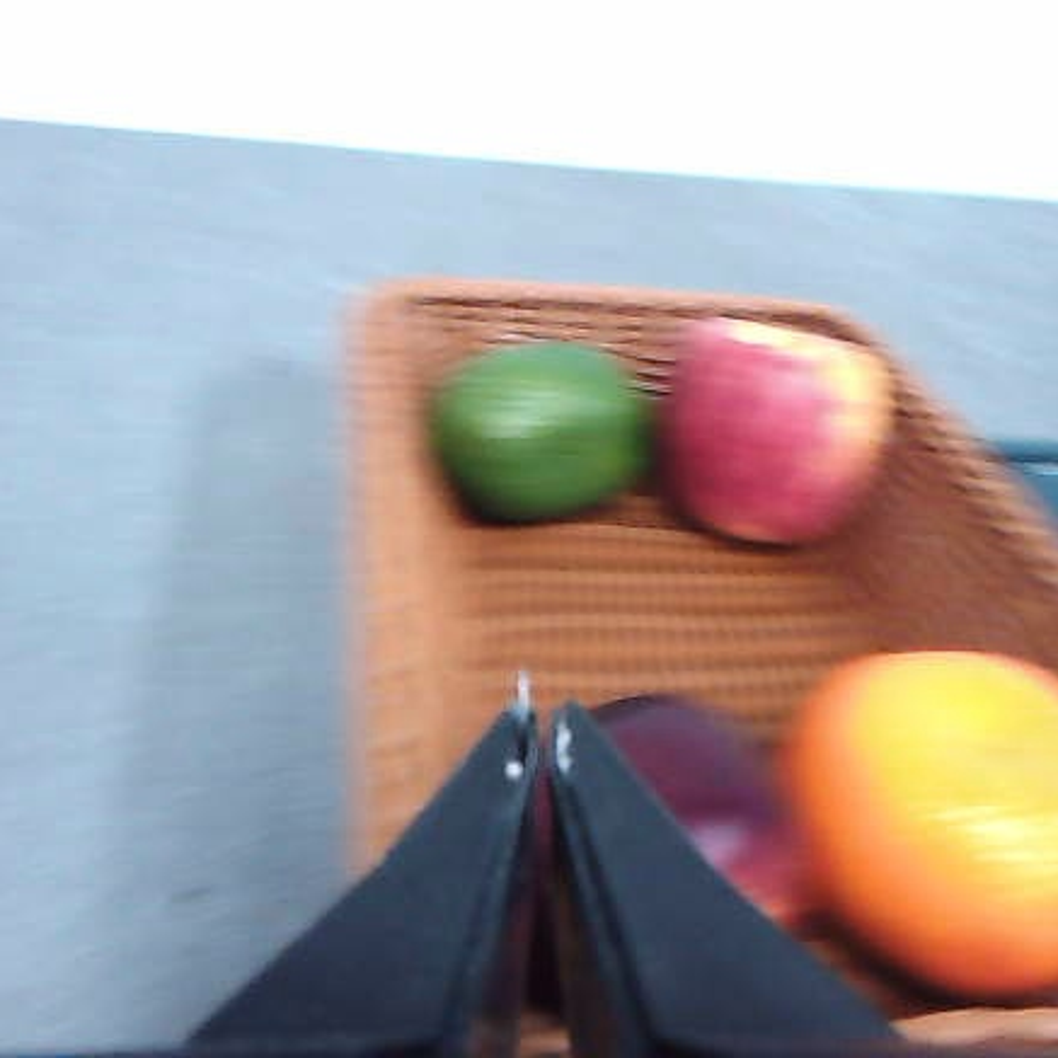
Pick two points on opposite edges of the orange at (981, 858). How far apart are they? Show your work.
Physical size ~ 7.3 cm
Edges: (981, 654), (981, 991)
Size in the image = 991 - 654 = 337 px
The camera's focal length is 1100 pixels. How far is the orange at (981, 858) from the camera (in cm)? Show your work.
Depth = focal length * physical size / size in the image = 1100 * 7.3 / 337 = 23.8 cm
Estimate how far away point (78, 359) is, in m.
0.45
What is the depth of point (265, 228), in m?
0.58
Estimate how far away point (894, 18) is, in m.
0.70
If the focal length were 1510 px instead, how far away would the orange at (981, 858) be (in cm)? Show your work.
Depth = focal length * physical size / size in the image = 1510 * 7.3 / 337 = 32.7 cm
